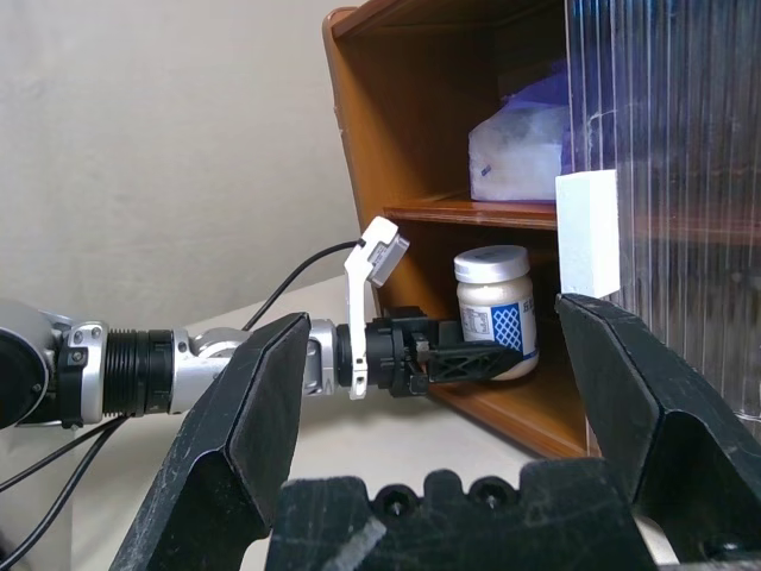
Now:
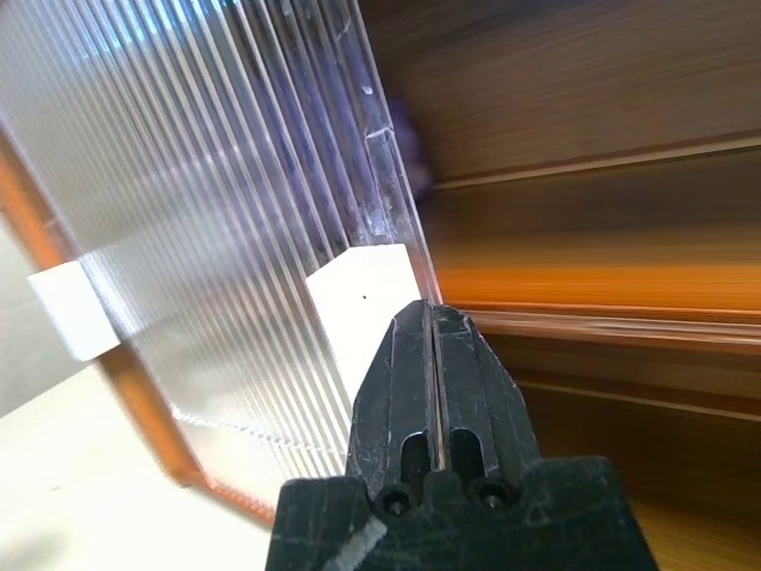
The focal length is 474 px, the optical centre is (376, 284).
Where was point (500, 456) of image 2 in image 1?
on the gripper
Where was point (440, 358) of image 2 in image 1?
on the gripper
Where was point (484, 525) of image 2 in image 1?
on the gripper
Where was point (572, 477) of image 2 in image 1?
on the gripper
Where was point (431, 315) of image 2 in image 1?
on the gripper
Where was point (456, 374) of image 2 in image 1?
on the gripper
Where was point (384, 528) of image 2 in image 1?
on the gripper
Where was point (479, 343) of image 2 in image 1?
on the gripper
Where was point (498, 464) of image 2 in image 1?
on the gripper
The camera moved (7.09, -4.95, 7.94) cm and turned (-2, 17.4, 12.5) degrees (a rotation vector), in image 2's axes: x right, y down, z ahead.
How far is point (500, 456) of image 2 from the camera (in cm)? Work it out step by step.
Same point in image 1: it moves with the camera, so can't triangulate
Depth ≈ 6.8 cm
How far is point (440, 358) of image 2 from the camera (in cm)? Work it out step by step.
Same point in image 1: it moves with the camera, so can't triangulate
Depth ≈ 8.6 cm
